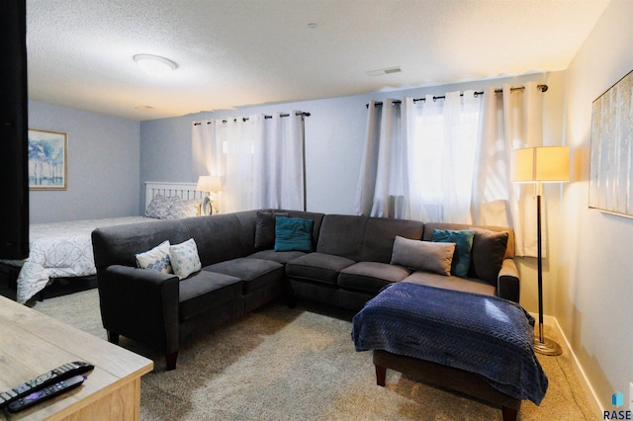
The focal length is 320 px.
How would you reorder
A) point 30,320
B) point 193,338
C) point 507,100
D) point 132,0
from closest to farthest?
point 30,320, point 132,0, point 193,338, point 507,100

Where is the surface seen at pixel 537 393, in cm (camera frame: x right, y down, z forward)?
(107, 89, 155)

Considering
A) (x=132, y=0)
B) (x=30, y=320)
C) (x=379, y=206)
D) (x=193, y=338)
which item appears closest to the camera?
(x=30, y=320)

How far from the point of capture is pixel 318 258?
327cm

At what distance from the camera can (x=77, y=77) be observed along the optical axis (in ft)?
11.1

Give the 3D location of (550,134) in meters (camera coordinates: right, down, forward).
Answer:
(2.15, -0.70, 2.94)

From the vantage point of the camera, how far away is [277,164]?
4.35 meters

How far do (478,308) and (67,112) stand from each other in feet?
19.5

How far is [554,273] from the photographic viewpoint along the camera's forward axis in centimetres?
300

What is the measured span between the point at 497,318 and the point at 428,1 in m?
1.87

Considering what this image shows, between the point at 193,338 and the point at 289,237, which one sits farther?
the point at 289,237

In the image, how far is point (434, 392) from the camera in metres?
2.00

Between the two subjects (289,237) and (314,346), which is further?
(289,237)

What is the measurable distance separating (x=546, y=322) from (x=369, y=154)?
94.8 inches

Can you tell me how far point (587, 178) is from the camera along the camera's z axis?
2.18 meters

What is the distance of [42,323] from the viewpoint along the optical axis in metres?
1.10

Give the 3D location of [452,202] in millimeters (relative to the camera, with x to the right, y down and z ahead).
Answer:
(1388, -86, 3266)

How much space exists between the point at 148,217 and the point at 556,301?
5.42m

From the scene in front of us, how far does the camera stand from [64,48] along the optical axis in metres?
2.64

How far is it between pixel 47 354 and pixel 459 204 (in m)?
3.26

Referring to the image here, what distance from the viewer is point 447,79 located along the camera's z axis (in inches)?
127

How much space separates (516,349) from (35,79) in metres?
4.91

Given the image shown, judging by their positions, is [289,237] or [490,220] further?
[289,237]
